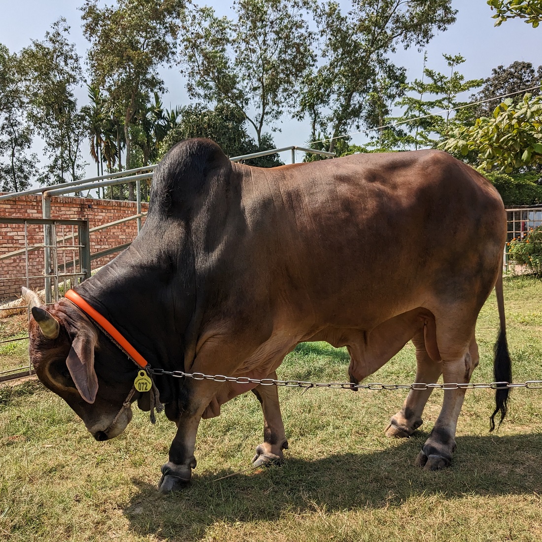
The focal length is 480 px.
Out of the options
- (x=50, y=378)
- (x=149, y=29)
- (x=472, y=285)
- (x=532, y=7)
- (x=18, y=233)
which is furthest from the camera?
(x=149, y=29)

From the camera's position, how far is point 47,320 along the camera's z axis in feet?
8.42

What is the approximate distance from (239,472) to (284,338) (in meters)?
0.93

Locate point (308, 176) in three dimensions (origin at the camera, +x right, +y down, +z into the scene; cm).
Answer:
(25, -64, 326)

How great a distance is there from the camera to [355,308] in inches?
127

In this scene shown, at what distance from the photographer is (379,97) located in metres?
21.2

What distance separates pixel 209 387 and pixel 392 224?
158 centimetres

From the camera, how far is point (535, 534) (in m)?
2.45

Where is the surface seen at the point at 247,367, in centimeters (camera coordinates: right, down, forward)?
(-16, 65, 328)

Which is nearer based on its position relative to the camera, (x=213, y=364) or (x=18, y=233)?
(x=213, y=364)

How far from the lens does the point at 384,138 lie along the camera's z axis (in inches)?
770

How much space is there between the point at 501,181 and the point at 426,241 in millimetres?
19050

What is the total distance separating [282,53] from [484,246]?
20495mm

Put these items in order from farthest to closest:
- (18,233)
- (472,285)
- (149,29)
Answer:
(149,29) → (18,233) → (472,285)

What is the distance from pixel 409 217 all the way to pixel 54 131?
27.4m

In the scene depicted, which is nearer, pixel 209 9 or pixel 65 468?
pixel 65 468

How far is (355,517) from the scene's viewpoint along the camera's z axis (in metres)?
2.62

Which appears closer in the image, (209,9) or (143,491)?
(143,491)

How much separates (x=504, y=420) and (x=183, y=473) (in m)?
2.66

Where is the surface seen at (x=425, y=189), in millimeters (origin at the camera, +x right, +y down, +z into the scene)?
(1058, -553, 3291)

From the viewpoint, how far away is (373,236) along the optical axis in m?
3.15

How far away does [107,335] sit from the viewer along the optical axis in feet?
9.30

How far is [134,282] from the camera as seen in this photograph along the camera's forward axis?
2939 millimetres
